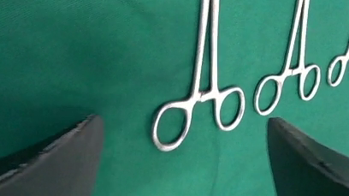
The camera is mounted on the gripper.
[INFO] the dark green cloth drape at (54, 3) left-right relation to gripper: left
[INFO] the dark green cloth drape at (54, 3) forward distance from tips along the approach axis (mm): 25
